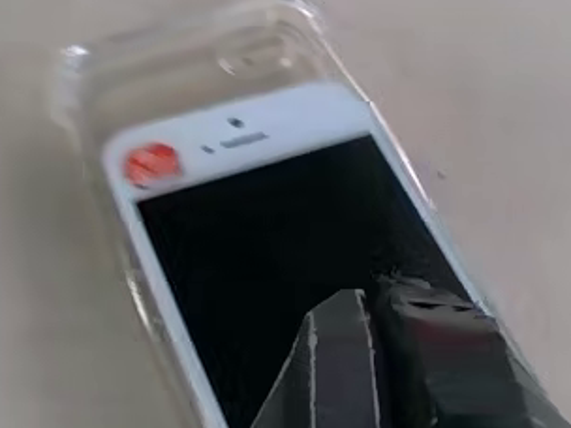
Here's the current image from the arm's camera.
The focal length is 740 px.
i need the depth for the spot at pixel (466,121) about 166 mm
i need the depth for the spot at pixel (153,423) about 128 mm
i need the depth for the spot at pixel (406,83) about 169 mm
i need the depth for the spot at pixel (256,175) about 147 mm
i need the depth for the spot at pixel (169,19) about 169 mm
